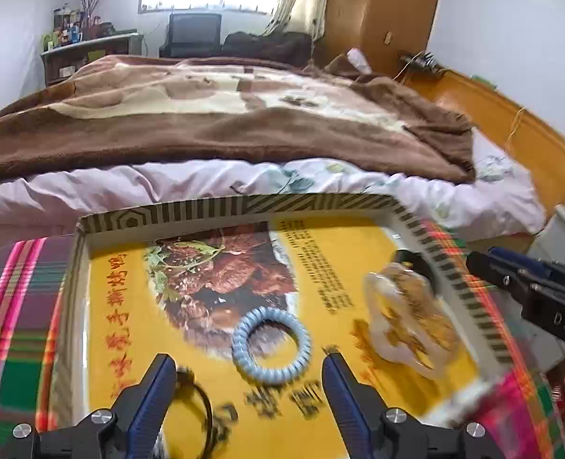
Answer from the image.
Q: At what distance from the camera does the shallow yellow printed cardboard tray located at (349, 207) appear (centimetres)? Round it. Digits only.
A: 31
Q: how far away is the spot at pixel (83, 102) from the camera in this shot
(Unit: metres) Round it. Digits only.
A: 0.54
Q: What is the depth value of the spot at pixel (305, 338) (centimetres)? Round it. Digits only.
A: 18
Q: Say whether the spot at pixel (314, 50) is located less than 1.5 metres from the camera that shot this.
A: No
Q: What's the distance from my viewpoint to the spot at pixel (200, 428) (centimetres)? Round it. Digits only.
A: 13
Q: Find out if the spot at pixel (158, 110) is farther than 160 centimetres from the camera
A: No
